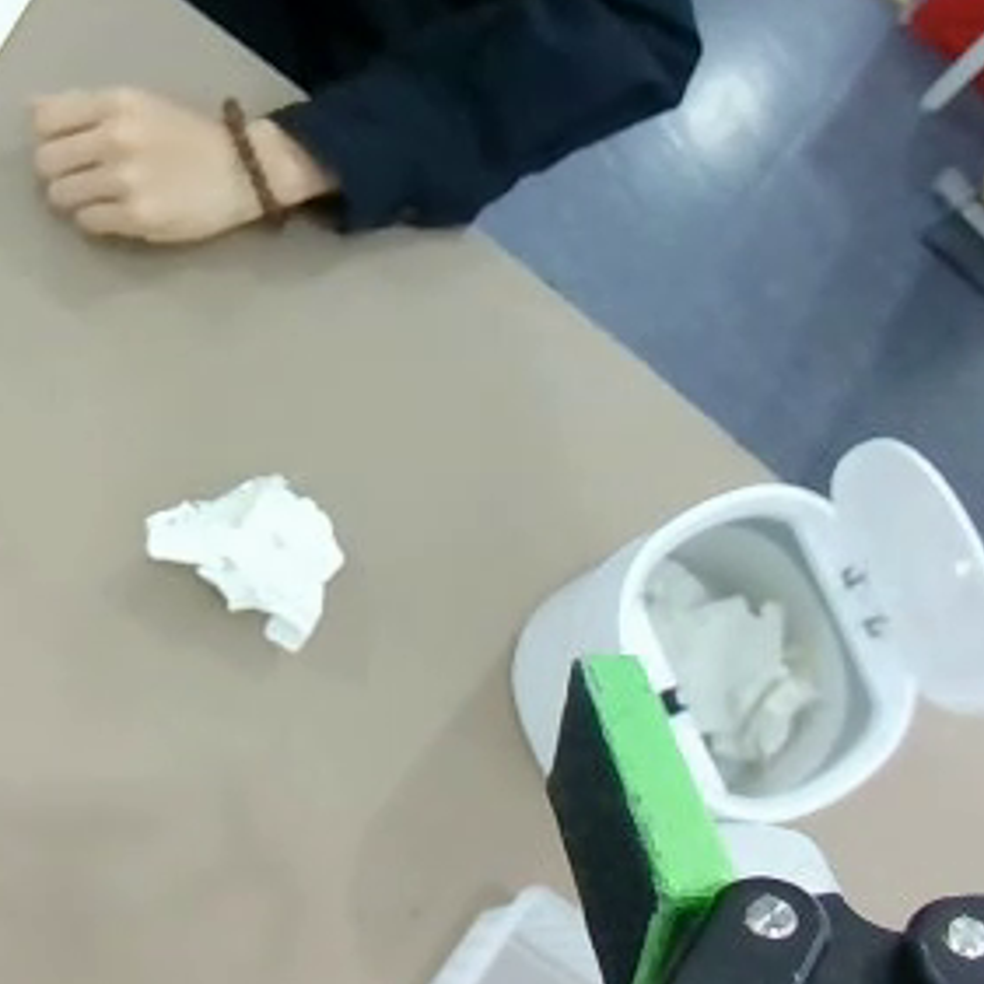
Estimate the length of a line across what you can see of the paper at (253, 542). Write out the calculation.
Real size ≈ 7.3 cm
Edge pixels: (192, 500), (324, 592)
Size in pixels = sqrt((324 - 192)^2 + (592 - 500)^2) = 161 px
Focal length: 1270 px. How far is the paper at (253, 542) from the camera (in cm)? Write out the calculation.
Distance from the camera = focal length * real size / size in pixels = 1270 * 7.3 / 161 = 57.6 cm
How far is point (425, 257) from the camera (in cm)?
67.5
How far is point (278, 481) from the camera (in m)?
0.591
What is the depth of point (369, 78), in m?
0.649
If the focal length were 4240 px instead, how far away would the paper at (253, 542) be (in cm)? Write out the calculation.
Distance from the camera = focal length * real size / size in pixels = 4240 * 7.3 / 161 = 192.2 cm
